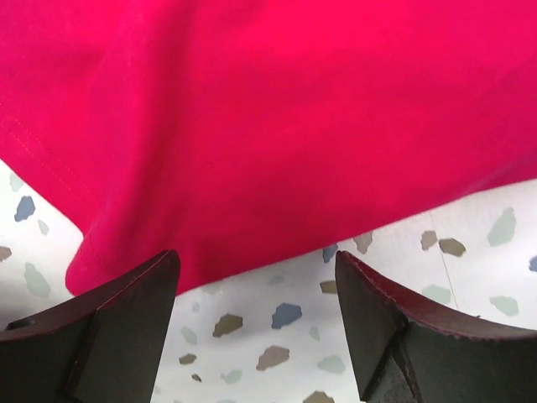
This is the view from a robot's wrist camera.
Moving straight along its axis, the tool tip reaches the level of the cloth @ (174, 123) after 50 mm.
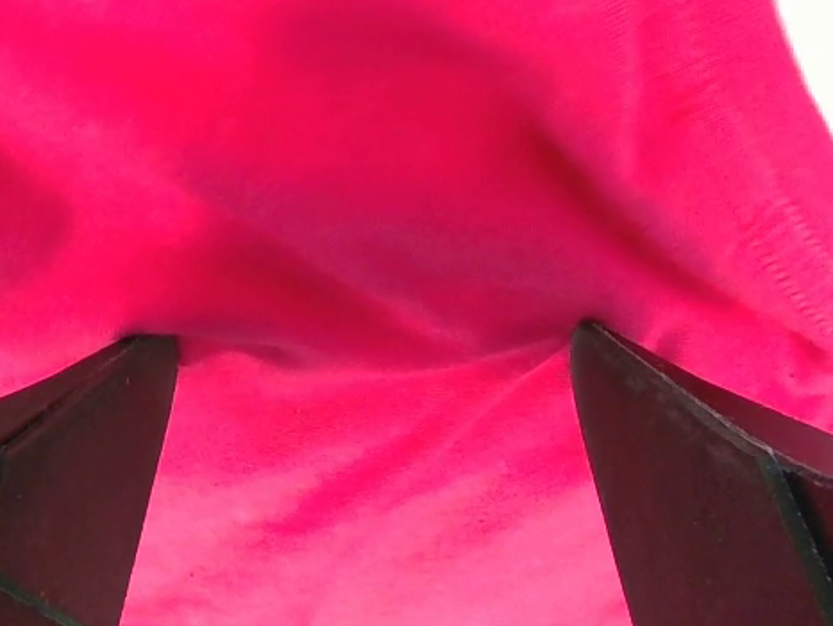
Moving straight along its axis, the tool tip reaches the level of the pink cloth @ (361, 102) after 18 mm.
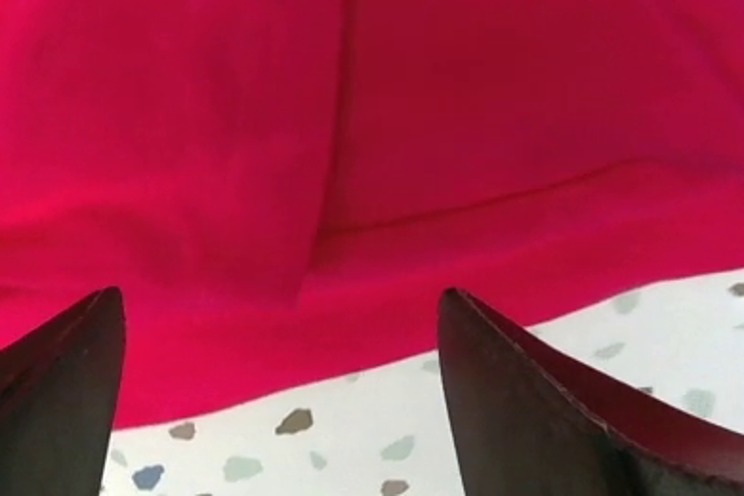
Moving straight along its axis, the tool tip reaches the level of the pink cloth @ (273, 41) after 54 mm.
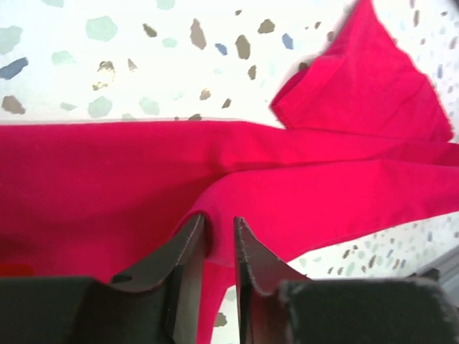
Moving straight along its axis, the tool tip reaches the level of the cloth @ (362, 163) after 140 mm.
